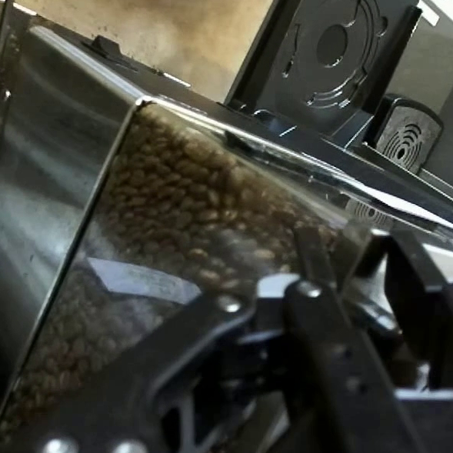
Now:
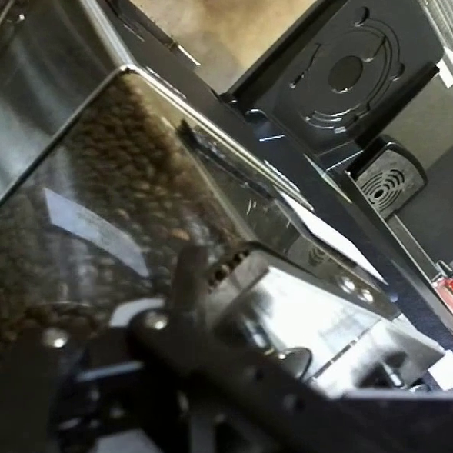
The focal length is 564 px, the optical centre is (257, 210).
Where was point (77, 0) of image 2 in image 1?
[60, 55]
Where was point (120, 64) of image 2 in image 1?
[133, 100]
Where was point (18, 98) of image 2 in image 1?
[34, 174]
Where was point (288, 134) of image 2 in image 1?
[297, 124]
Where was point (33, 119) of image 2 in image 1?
[54, 195]
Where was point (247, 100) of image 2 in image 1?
[249, 103]
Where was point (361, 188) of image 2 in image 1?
[383, 153]
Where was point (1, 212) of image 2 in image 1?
[61, 297]
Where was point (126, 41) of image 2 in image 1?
[127, 77]
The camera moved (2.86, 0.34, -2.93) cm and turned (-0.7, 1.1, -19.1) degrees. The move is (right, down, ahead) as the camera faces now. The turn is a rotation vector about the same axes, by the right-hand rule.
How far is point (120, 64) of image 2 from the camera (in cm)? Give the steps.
Same point in image 1: (133, 100)
Lens distortion: small
Corrected for the turn = (133, 100) rotated by (0.7, -1.1, 19.1) degrees = (166, 56)
Disparity in x = 166 − 120 = 46 px
Pixels from centre = 166 − 257 = -91 px
Depth = (focal length × move right − pixels from centre × move ahead) / disparity = (564 × 2.86 − (-91) × (-2.93)) / 46 = (1613.04 − 266.63) / 46 = 1346.41 / 46 = 29.3 cm
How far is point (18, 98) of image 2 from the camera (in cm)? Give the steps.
Same point in image 1: (34, 174)
Lens distortion: small
Corrected for the turn = (34, 174) rotated by (0.7, -1.1, 19.1) degrees = (47, 93)
Disparity in x = 47 − 18 = 29 px
Pixels from centre = 47 − 257 = -210 px
Depth = (focal length × move right − pixels from centre × move ahead) / disparity = (564 × 2.86 − (-210) × (-2.93)) / 29 = (1613.04 − 615.3) / 29 = 997.74 / 29 = 34.4 cm
